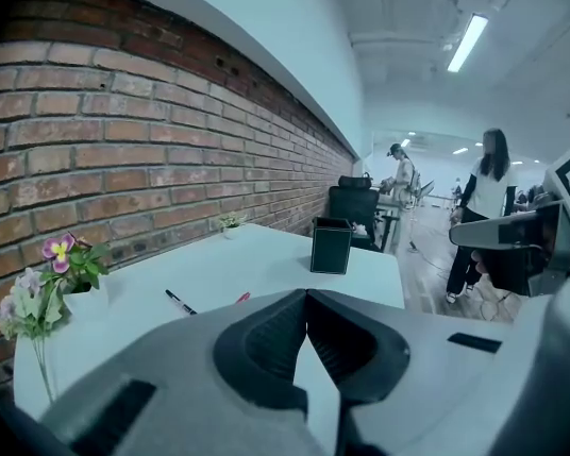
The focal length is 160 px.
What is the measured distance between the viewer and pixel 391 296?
28.6cm

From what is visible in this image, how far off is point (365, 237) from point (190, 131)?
4.292 ft

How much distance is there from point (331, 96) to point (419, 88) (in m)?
2.802

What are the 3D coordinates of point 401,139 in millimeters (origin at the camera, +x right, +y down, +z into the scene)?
(2737, -2078, 2853)

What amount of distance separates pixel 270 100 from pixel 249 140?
0.877 ft

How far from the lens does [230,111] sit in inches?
19.55

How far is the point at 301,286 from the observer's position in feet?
1.093

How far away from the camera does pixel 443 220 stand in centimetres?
294.4

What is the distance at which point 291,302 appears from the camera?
0.094 m

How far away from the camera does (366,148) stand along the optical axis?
2918mm

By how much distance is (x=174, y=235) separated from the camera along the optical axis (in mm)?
452

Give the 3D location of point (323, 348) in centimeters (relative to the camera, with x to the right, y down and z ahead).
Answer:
(2.2, 7.7, 8.9)

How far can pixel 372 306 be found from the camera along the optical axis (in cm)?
7.7

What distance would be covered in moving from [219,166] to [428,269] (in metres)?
2.453

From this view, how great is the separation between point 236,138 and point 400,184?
2396 millimetres

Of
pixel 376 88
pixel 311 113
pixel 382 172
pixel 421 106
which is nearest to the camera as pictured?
pixel 311 113

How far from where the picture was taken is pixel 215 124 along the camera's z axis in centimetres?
46.8

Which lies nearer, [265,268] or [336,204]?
[265,268]

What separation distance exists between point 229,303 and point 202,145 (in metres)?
0.469

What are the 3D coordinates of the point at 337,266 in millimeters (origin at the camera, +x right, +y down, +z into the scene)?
(122, 92, 362)

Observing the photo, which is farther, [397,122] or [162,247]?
[397,122]

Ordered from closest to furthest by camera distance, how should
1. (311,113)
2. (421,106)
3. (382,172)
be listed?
1. (311,113)
2. (421,106)
3. (382,172)

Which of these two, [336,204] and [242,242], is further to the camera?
[336,204]
